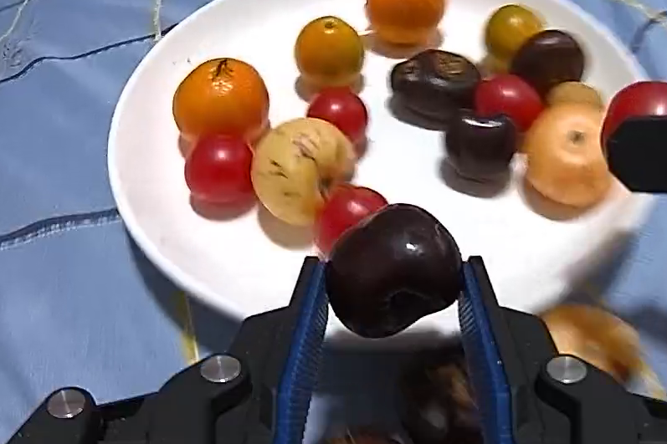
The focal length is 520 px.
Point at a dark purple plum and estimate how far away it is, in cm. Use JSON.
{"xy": [395, 282], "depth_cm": 10.9}
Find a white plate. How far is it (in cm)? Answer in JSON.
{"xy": [165, 215], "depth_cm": 19.3}
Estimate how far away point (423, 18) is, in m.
0.279
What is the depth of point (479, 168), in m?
0.212
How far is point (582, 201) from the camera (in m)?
0.197
